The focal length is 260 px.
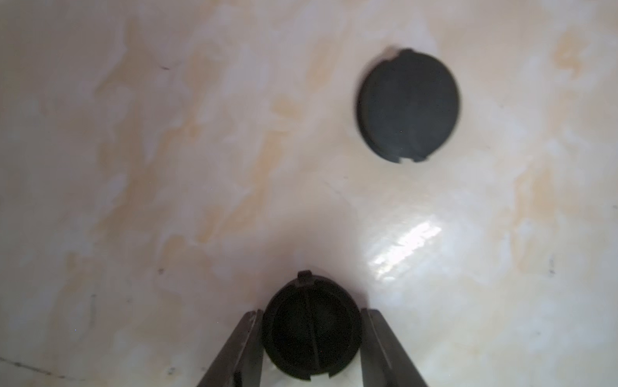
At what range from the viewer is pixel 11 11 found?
86 millimetres

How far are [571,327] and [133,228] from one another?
0.17 m

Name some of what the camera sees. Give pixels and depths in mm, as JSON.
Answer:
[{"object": "black round plug", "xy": [312, 332], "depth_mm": 98}]

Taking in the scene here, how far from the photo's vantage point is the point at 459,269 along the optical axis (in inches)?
3.99

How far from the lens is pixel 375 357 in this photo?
0.253ft

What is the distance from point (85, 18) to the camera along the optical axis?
0.09 m

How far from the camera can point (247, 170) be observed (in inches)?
3.73

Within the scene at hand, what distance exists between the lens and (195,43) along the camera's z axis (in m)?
0.09

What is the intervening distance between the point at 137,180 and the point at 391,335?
0.10m

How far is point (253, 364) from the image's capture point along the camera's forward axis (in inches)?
3.43

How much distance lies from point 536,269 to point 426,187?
5.4 centimetres

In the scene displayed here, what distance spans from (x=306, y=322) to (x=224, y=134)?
0.07 metres

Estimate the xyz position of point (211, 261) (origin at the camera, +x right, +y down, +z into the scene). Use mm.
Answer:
(-36, 23, 98)

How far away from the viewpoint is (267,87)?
91 millimetres

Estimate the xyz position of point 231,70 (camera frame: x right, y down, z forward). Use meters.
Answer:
(-0.028, -0.041, 0.090)
